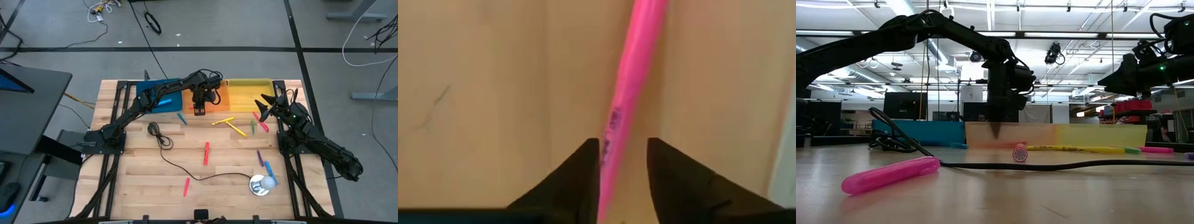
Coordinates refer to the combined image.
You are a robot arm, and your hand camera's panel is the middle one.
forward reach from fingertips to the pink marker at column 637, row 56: 0.3 inches
